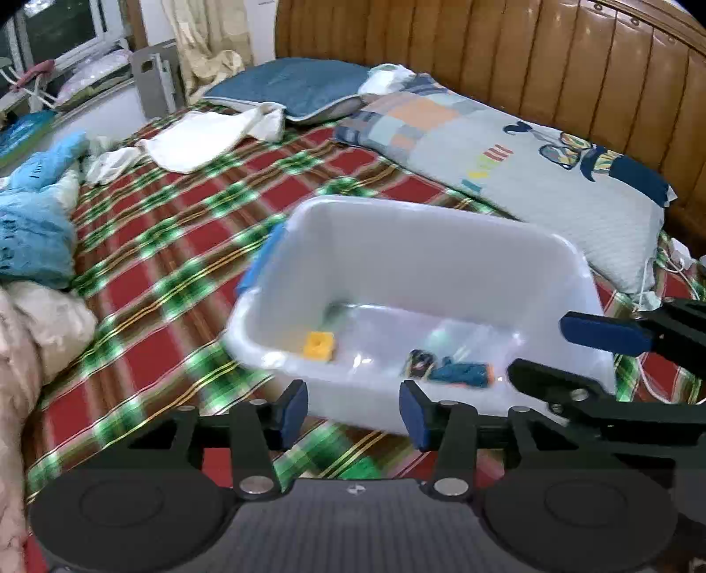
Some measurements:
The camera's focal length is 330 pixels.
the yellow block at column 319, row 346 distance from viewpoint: 35 centimetres
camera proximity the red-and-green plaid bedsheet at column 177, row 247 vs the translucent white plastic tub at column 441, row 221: the translucent white plastic tub
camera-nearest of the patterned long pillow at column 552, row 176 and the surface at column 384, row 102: the patterned long pillow at column 552, row 176
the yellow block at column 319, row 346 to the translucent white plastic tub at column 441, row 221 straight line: 18 centimetres
